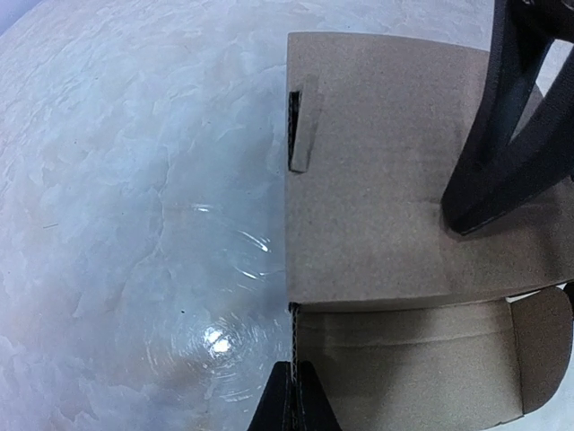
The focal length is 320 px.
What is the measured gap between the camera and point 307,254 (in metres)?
0.07

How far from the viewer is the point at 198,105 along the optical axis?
176 millimetres

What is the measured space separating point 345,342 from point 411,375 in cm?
3.2

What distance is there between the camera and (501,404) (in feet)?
0.34

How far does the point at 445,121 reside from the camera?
0.280 ft

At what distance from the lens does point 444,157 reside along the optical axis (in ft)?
0.27

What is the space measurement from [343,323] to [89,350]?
121 mm

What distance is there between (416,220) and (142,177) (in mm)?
141

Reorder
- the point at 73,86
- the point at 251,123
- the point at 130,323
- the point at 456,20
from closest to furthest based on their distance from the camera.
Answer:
1. the point at 130,323
2. the point at 251,123
3. the point at 73,86
4. the point at 456,20

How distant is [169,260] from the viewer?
141mm

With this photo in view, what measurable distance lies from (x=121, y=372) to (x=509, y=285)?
0.512ft

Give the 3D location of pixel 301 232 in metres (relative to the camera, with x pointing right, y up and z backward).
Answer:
(0.003, -0.004, -0.076)

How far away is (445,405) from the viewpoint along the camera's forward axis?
0.344ft

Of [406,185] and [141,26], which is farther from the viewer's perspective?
[141,26]

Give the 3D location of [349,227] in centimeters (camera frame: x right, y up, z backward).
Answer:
(1.5, -0.3, -7.6)

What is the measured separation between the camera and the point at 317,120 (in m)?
0.09

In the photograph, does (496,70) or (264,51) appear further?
(264,51)

